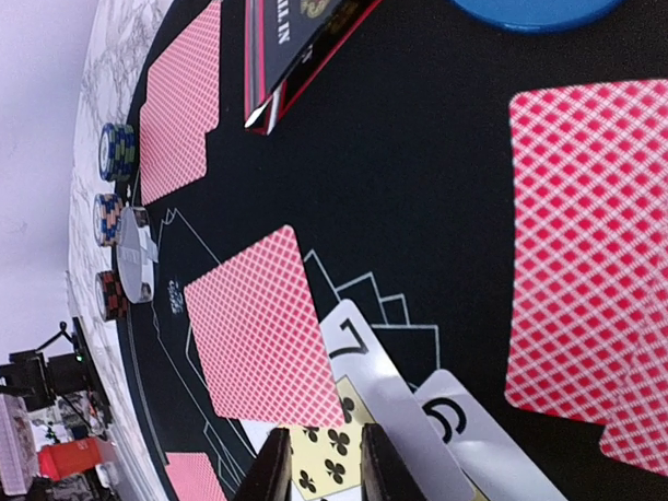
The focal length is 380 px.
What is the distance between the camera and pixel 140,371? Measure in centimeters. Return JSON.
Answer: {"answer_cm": 24.9}
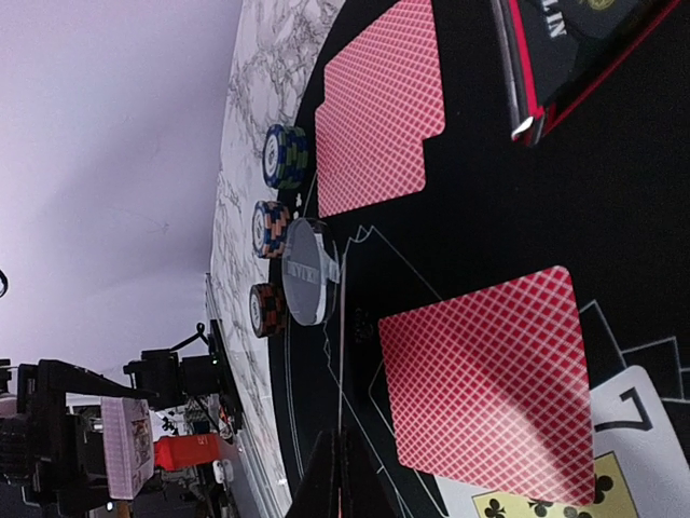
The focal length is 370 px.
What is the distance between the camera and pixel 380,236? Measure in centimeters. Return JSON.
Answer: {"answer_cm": 14.9}
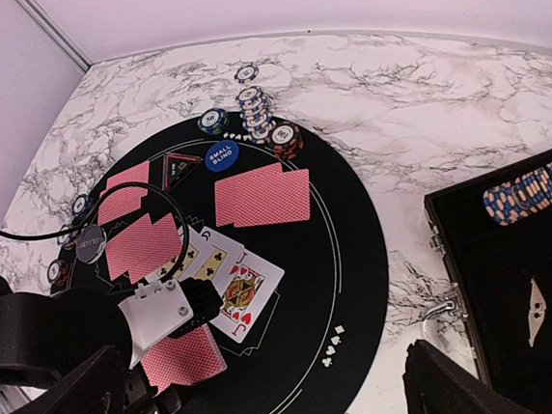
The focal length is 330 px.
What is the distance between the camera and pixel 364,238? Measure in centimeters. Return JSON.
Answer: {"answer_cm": 32.2}
